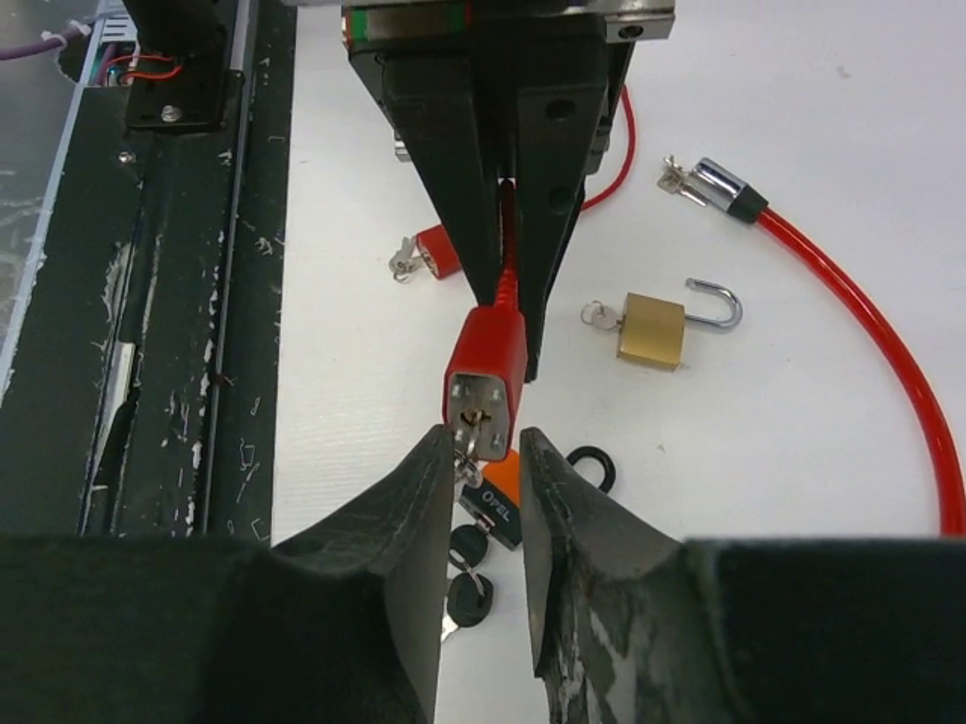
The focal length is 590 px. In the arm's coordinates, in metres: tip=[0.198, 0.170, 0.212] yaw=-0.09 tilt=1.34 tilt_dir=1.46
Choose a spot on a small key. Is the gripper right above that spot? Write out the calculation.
Small key: at (468, 607)
Where the gripper would land: (483, 454)
Error right in the picture: about 0.001 m
Error up in the picture: about -0.022 m
Picture right, in the arm's axes = (cos(yaw), sin(yaw)) = (cos(-0.09), sin(-0.09)) = (0.996, -0.090)
Picture up, in the arm's axes = (-sin(yaw), cos(yaw)) = (0.090, 0.996)
Move = error right * picture right + error up * picture up = 0.001 * (0.996, -0.090) + (-0.022) * (0.090, 0.996) = (-0.001, -0.022) m
New position = tip + move = (0.198, 0.170) + (-0.001, -0.022) = (0.197, 0.148) m
Length of the move = sqrt((-0.001)^2 + (-0.022)^2) = 0.022 m
Lined up (within 0.02 m)? 0.022 >= 0.02, so no
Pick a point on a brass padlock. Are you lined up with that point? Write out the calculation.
Brass padlock: at (652, 323)
Where the gripper would land: (483, 454)
Error right in the picture: about 0.121 m
Error up in the picture: about 0.153 m
Picture right, in the arm's axes = (cos(yaw), sin(yaw)) = (cos(-0.09), sin(-0.09)) = (0.996, -0.090)
Picture up, in the arm's axes = (-sin(yaw), cos(yaw)) = (0.090, 0.996)
Move = error right * picture right + error up * picture up = 0.121 * (0.996, -0.090) + 0.153 * (0.090, 0.996) = (0.134, 0.141) m
New position = tip + move = (0.198, 0.170) + (0.134, 0.141) = (0.332, 0.311) m
Length of the move = sqrt(0.134^2 + 0.141^2) = 0.195 m
Lined up (within 0.02 m)? 0.195 >= 0.02, so no
